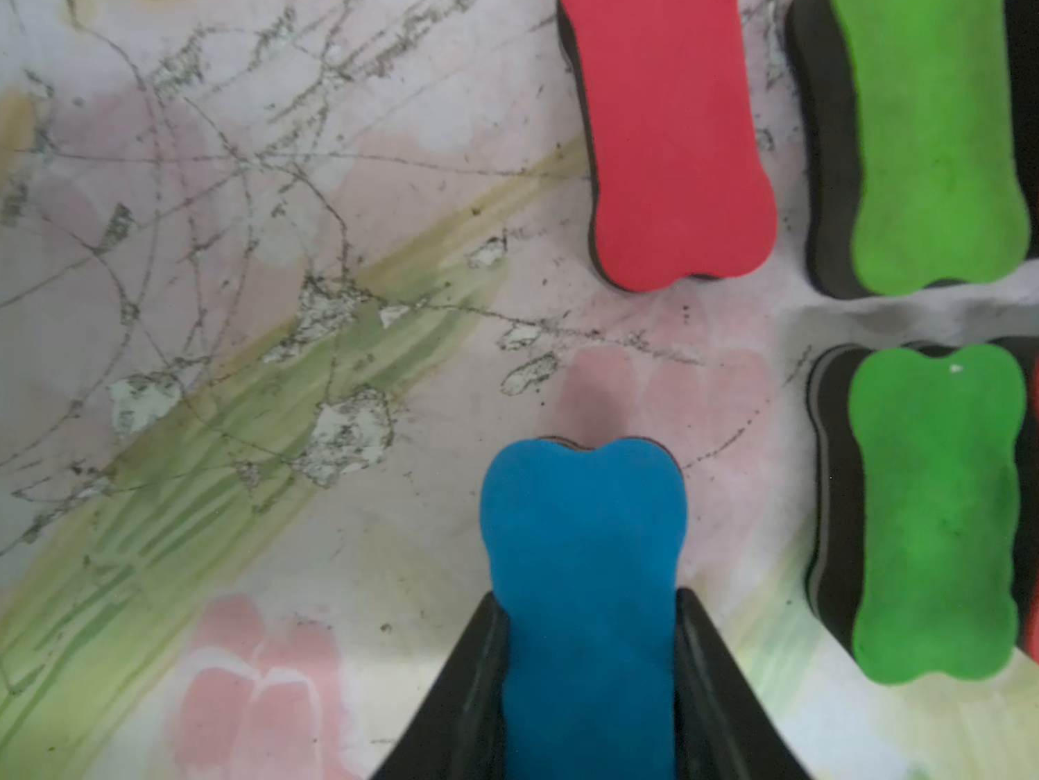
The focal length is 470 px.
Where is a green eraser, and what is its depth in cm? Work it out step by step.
Position in the image: (936, 516)
Endpoints: (936, 358), (941, 673)
Size in the image = √((941 - 936)² + (673 - 358)²) = 315 px
Actual size ≈ 6.9 cm
Distance from the camera = focal length · actual size / size in the image = 470 · 6.9 / 315 = 10.3 cm
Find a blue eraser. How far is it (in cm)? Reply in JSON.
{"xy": [582, 597], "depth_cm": 8.3}
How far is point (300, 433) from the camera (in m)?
0.119
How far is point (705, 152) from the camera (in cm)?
9.5
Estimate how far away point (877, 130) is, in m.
0.095
